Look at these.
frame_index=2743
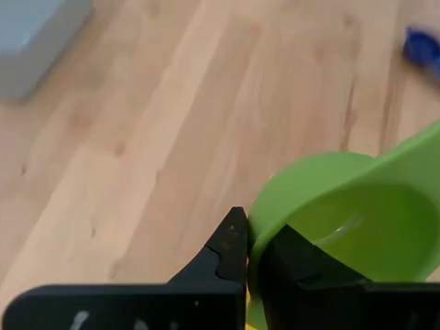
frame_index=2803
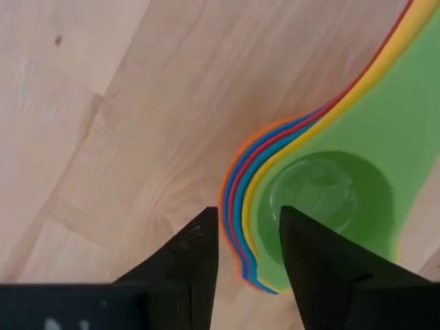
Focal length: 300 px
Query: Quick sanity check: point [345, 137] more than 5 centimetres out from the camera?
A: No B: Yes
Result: B
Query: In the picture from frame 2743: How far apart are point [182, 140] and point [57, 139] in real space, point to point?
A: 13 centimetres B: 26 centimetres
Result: A
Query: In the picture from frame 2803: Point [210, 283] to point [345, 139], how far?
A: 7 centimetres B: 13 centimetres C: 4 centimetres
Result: A
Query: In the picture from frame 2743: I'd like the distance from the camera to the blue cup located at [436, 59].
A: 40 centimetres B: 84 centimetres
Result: A
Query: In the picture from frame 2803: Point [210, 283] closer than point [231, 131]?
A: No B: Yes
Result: B
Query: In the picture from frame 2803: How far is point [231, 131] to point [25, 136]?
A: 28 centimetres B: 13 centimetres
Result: B
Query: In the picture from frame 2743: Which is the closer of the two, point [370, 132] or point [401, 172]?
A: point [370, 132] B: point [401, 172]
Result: B
